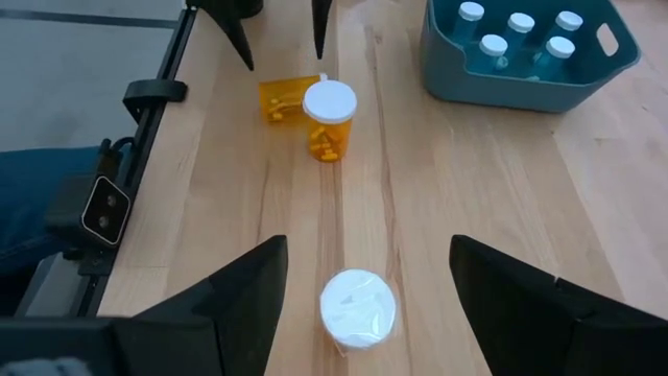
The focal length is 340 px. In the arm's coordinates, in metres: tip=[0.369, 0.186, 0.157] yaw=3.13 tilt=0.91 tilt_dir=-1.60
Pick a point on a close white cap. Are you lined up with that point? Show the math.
Close white cap: at (358, 304)
Spot straight below the gripper: (349, 312)
Offset right in the picture ≈ 0.006 m
Offset up in the picture ≈ 0.005 m
Picture right, in the arm's axes = (cos(yaw), sin(yaw)) = (cos(3.13), sin(3.13)) = (-1.000, 0.012)
Picture up, in the arm's axes = (-sin(yaw), cos(yaw)) = (-0.012, -1.000)
Move = offset right * picture right + offset up * picture up = 0.006 * (-1.000, 0.012) + 0.005 * (-0.012, -1.000) = (-0.006, -0.005) m
Target = tip + move = (0.369, 0.186) + (-0.006, -0.005) = (0.363, 0.181) m
Length of the move = sqrt((-0.006)^2 + (-0.005)^2) = 0.008 m
Lined up (within 0.02 m)? 0.008 < 0.02, so yes
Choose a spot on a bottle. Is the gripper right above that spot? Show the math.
Bottle: at (464, 22)
Spot straight below the gripper: (349, 312)
Offset right in the picture ≈ 0.136 m
Offset up in the picture ≈ 0.316 m
Picture right, in the arm's axes = (cos(yaw), sin(yaw)) = (cos(3.13), sin(3.13)) = (-1.000, 0.012)
Picture up, in the arm's axes = (-sin(yaw), cos(yaw)) = (-0.012, -1.000)
Move = offset right * picture right + offset up * picture up = 0.136 * (-1.000, 0.012) + 0.316 * (-0.012, -1.000) = (-0.140, -0.314) m
Target = tip + move = (0.369, 0.186) + (-0.140, -0.314) = (0.229, -0.128) m
Length of the move = sqrt((-0.140)^2 + (-0.314)^2) = 0.344 m
Lined up (within 0.02 m)? 0.344 >= 0.02, so no
